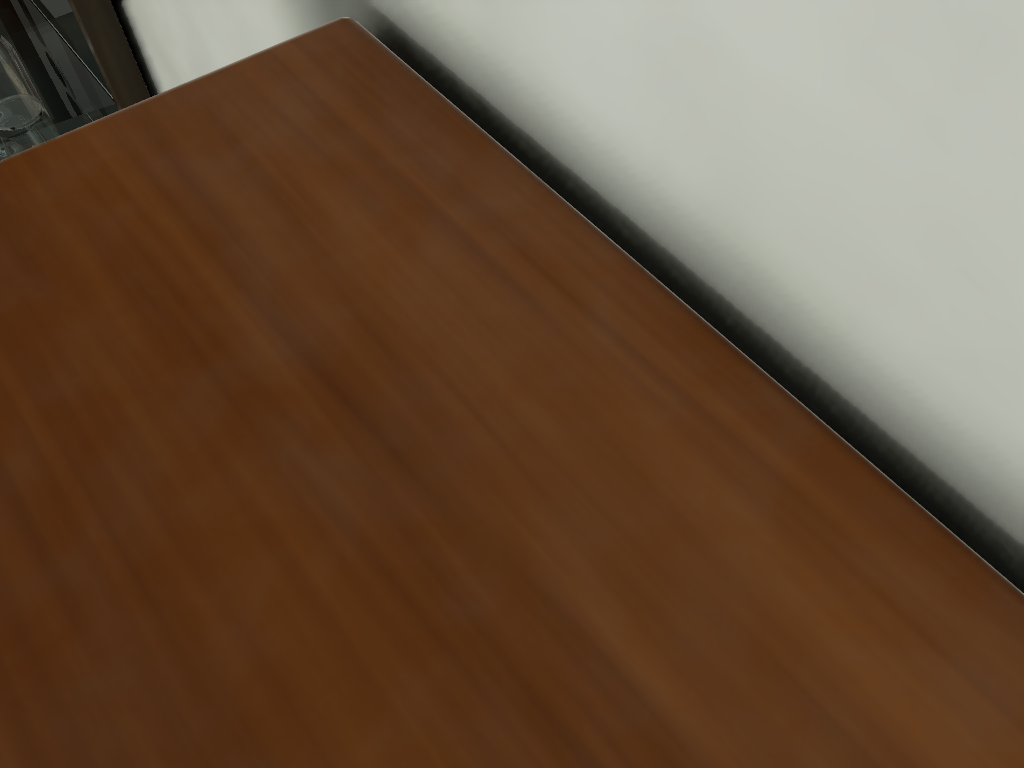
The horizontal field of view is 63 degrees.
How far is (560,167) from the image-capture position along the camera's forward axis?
1.657 ft

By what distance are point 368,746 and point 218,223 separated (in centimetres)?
29.5

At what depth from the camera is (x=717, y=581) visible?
35.4 centimetres

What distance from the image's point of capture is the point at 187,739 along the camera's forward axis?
317 mm

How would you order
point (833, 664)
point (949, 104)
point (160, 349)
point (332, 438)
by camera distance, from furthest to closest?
point (160, 349) > point (332, 438) > point (833, 664) > point (949, 104)

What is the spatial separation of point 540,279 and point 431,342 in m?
0.071

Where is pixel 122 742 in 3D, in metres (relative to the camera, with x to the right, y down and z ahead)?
(-0.149, 0.137, 0.316)

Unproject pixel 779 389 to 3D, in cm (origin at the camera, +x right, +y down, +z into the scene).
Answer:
(13.3, 0.3, 41.1)

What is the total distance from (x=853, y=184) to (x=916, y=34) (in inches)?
2.61

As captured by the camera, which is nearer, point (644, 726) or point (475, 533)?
point (644, 726)

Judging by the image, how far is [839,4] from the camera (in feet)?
0.986

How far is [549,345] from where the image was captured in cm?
42.2

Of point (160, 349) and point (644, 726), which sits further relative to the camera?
point (160, 349)

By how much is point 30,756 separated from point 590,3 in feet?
1.331

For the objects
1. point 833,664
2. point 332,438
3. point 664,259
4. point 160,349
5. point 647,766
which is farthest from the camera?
point 664,259

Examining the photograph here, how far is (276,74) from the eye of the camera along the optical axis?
1.772 feet

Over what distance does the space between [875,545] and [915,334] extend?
0.094 metres

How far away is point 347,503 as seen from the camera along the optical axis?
37.2 centimetres

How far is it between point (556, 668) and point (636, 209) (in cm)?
25.6

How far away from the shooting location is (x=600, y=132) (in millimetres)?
455

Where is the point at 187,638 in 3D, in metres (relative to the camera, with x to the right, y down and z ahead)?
(-0.133, 0.104, 0.338)

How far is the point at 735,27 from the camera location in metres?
0.343

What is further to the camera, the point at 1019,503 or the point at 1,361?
the point at 1,361
